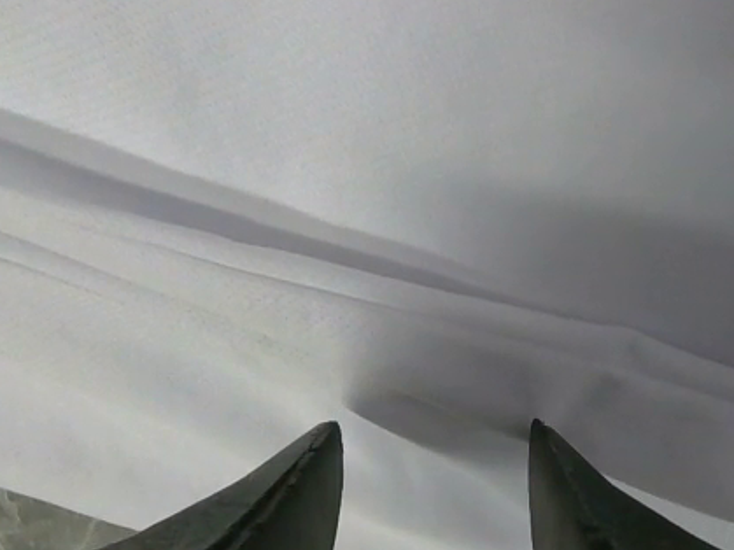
The white cloth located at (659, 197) is on the left or the right of the end effector?
right
How far is the white cloth in front of your fingers, counting only the gripper's forward direction?
around 0.021m
